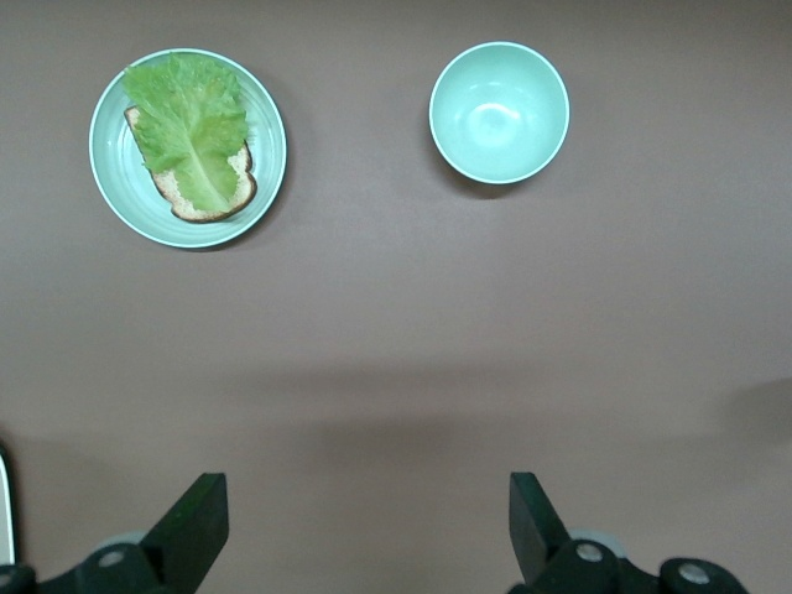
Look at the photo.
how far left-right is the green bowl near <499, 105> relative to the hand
11.4 centimeters to the right

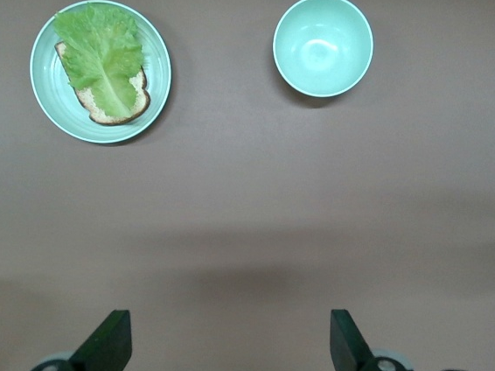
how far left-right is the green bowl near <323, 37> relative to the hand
11.2 centimeters to the right

